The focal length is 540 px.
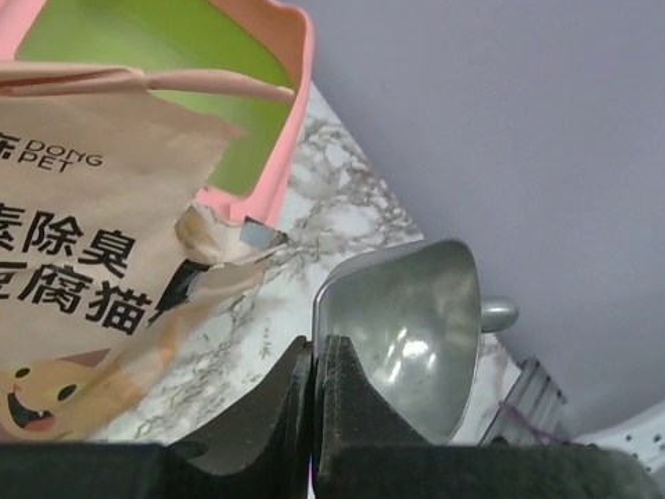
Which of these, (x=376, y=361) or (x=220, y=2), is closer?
(x=376, y=361)

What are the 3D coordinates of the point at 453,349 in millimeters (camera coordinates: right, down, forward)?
(52, 43, 231)

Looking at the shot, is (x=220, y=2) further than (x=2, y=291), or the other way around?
(x=220, y=2)

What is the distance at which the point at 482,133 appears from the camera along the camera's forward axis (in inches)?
31.61

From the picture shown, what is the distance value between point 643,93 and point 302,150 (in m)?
0.444

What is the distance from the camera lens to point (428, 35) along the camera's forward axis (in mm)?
809

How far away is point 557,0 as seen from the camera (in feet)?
2.302

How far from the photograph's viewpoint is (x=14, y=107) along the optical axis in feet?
0.655

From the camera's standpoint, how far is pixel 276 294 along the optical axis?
592mm

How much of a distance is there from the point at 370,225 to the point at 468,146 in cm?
19.7

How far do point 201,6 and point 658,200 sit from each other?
2.041 ft

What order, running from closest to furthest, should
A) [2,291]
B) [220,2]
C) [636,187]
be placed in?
[2,291] → [220,2] → [636,187]

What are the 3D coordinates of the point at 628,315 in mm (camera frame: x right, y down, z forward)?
(421, 93, 755)

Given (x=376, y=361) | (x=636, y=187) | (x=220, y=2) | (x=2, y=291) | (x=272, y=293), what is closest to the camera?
(x=376, y=361)

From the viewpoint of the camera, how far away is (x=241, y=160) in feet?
2.126

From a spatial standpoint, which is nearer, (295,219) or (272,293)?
(272,293)

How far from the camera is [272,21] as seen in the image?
2.121ft

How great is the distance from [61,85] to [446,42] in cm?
69.6

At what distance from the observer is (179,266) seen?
0.283m

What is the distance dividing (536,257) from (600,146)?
0.590 feet

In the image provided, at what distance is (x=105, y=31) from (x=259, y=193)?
31.0cm

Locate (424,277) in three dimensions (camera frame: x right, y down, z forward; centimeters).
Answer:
(3.8, 1.2, 22.0)

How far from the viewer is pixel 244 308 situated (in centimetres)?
55.3
